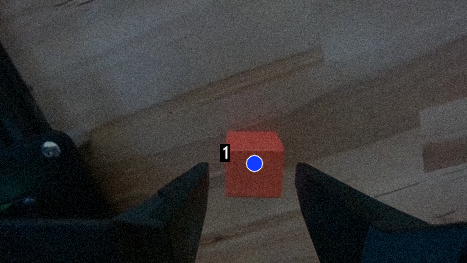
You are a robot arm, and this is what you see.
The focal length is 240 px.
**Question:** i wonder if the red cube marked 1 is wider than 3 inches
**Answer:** no

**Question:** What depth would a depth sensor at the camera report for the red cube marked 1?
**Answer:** approximately 4.7 inches

